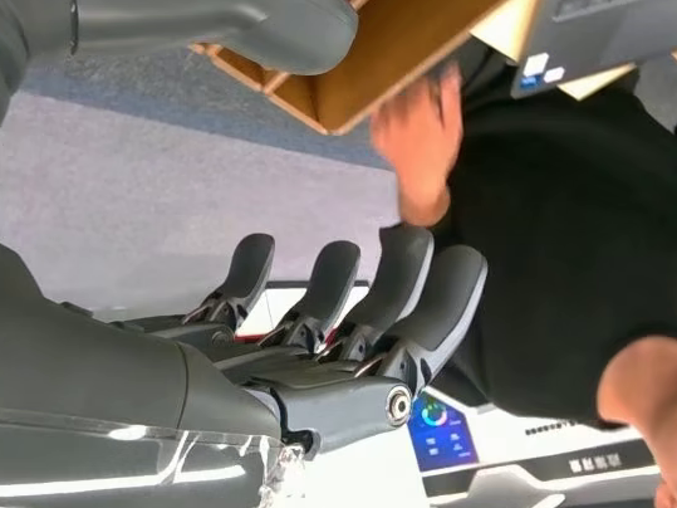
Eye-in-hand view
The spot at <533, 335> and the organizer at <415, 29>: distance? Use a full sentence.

The distance from the spot at <533, 335> to the organizer at <415, 29> is 519 mm.

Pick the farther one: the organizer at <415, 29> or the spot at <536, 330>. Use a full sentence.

Depth comparison of the organizer at <415, 29> and the spot at <536, 330>: the farther is the spot at <536, 330>.

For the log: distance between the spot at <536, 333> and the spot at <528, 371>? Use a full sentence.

A straight line from the spot at <536, 333> to the spot at <528, 371> would be 47 mm long.

